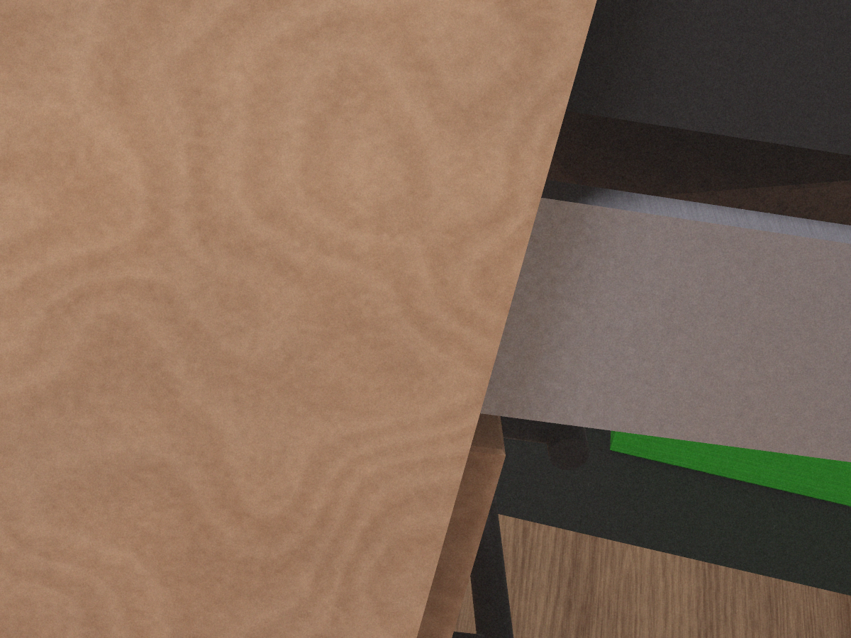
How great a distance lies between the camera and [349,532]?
0.508 meters

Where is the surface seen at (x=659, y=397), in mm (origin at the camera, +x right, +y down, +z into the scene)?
(55, 18, 505)

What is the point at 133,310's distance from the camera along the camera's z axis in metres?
0.467

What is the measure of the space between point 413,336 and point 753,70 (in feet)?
0.308

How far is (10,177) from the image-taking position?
0.445m

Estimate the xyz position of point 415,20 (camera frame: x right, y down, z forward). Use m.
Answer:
(-0.002, -0.060, 0.429)

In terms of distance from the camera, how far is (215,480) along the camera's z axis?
0.496 m

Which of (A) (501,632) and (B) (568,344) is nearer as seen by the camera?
(B) (568,344)

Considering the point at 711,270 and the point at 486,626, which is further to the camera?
the point at 486,626

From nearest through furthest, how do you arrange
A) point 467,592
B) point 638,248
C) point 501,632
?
point 638,248, point 501,632, point 467,592

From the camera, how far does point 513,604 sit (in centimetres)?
84.3

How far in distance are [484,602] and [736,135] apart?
0.723 feet

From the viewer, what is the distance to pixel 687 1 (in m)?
0.444

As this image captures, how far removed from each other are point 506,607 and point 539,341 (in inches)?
6.55

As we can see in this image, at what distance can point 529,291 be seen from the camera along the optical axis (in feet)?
1.591

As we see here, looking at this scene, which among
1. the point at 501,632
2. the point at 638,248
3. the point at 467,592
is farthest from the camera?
the point at 467,592

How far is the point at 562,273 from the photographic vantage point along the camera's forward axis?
19.00 inches

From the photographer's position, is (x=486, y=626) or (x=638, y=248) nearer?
(x=638, y=248)

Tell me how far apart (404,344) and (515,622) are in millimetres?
378

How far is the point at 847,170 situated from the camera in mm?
530

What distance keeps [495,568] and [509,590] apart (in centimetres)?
20.2

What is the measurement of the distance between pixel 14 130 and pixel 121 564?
0.121m

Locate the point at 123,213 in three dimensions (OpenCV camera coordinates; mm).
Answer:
(-64, -22, 452)
